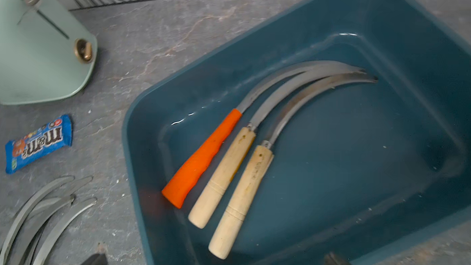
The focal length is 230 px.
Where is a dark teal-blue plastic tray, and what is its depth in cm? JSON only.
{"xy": [405, 23], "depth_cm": 24.3}
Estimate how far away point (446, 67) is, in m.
0.222
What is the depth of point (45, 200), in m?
0.362
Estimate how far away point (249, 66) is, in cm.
30.9
